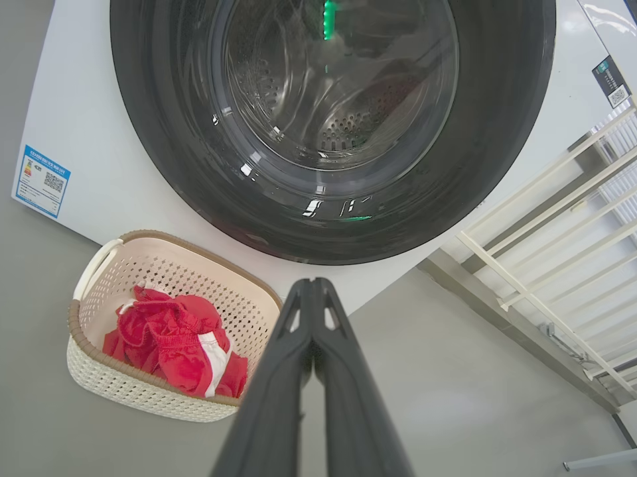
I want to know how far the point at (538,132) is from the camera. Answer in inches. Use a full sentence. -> The estimated depth of the point at (538,132) from the camera is 17.1 inches.
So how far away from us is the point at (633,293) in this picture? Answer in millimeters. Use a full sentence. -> The point at (633,293) is at a depth of 1857 millimeters.
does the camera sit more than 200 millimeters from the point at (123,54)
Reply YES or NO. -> YES.
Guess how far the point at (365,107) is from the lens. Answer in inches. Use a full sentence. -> The distance from the camera to the point at (365,107) is 18.0 inches.
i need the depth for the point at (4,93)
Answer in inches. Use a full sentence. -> In camera coordinates, the point at (4,93) has a depth of 26.8 inches.
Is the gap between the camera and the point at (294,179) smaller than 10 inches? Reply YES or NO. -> NO.
